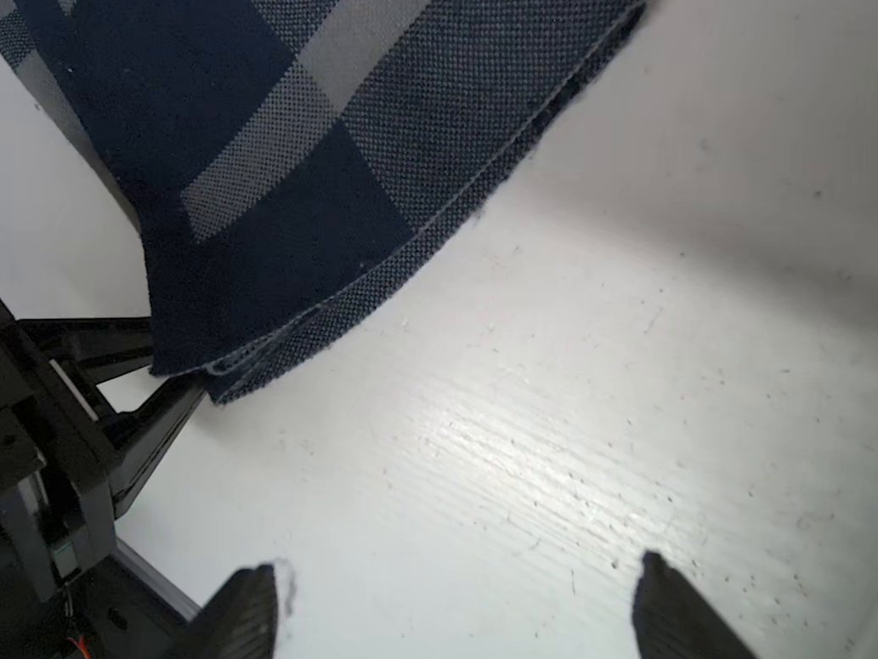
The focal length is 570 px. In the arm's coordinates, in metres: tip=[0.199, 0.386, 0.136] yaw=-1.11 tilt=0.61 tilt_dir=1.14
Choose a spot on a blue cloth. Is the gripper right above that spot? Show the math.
Blue cloth: pixel (291, 7)
Spot straight below the gripper: (587, 418)
Error right in the image ≈ -0.120 m
Error up in the image ≈ 0.152 m
Image right, in the arm's axes = (cos(yaw), sin(yaw)) = (cos(-1.11), sin(-1.11)) = (0.445, -0.896)
Image up, in the arm's axes = (-sin(yaw), cos(yaw)) = (0.896, 0.445)
Move = error right × image right + error up × image up = -0.120 × (0.445, -0.896) + 0.152 × (0.896, 0.445) = (0.083, 0.175) m
New position = tip + move = (0.199, 0.386) + (0.083, 0.175) = (0.282, 0.561) m
Distance to move = √(0.083² + 0.175²) = 0.194 m
Lined up (within 0.02 m)? 0.194 ≥ 0.02, so no
